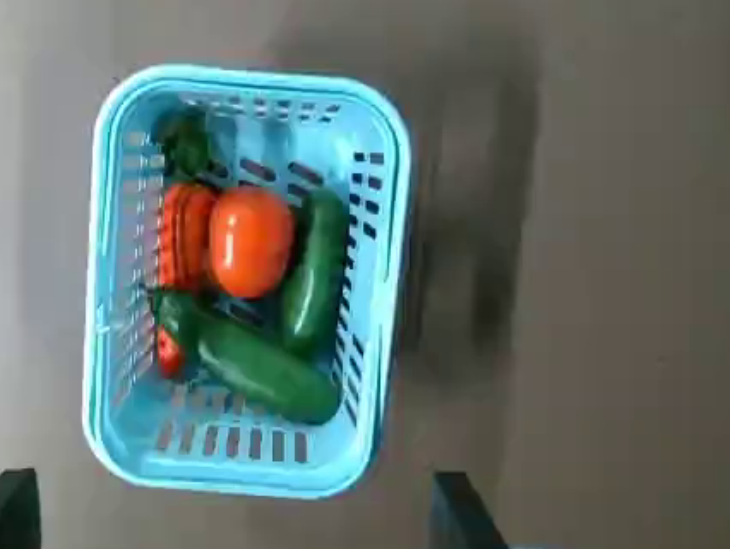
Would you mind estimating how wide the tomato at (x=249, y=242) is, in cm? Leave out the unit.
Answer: 7
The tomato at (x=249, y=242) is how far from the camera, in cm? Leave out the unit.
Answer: 50
